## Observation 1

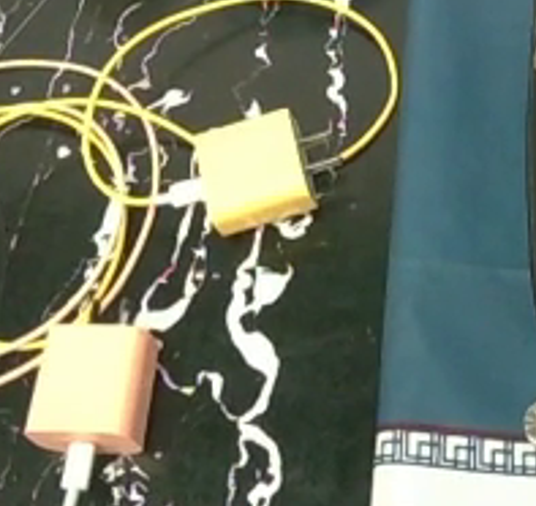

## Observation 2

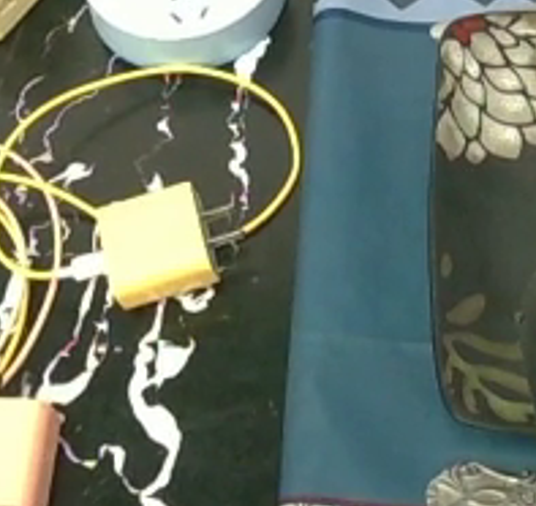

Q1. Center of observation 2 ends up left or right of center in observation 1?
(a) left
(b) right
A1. (b)

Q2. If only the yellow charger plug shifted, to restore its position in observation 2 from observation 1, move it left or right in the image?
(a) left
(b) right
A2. (a)

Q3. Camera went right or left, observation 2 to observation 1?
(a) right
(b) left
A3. (b)

